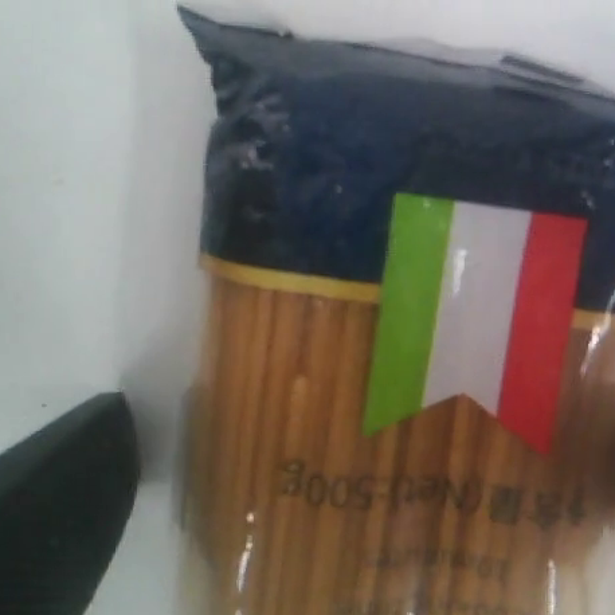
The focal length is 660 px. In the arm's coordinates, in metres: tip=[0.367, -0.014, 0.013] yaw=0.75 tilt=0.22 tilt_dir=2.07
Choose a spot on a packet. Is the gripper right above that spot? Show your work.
Packet: pixel (302, 416)
Spot straight below the gripper: (402, 480)
Error right in the picture ~ -0.017 m
Error up in the picture ~ 0.019 m
Picture right, in the arm's axes = (cos(yaw), sin(yaw)) = (cos(0.75), sin(0.75)) = (0.732, 0.682)
Picture up, in the arm's axes = (-sin(yaw), cos(yaw)) = (-0.682, 0.732)
Move = error right * picture right + error up * picture up = -0.017 * (0.732, 0.682) + 0.019 * (-0.682, 0.732) = (-0.025, 0.002) m
New position = tip + move = (0.367, -0.014) + (-0.025, 0.002) = (0.342, -0.012) m
Length of the move = sqrt((-0.025)**2 + 0.002**2) = 0.025 m
Lined up (within 0.02 m)? 0.025 >= 0.02, so no
